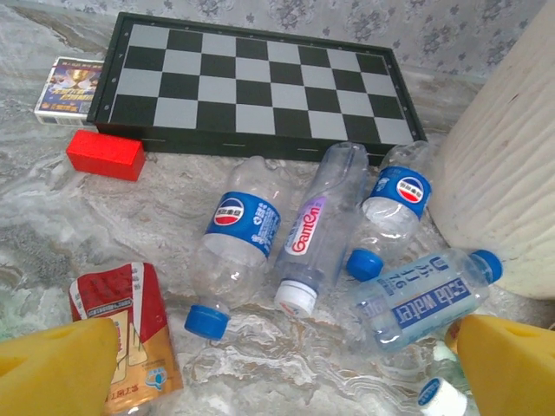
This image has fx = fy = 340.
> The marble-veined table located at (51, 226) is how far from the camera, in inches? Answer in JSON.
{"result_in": 11.8}
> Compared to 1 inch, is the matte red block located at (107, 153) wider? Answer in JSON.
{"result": true}
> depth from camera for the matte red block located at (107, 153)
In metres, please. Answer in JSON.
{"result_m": 0.314}
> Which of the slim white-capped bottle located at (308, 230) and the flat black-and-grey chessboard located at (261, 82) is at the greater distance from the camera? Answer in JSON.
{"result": "flat black-and-grey chessboard"}
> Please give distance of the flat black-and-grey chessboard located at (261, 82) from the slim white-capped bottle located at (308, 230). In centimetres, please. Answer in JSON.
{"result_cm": 19.6}
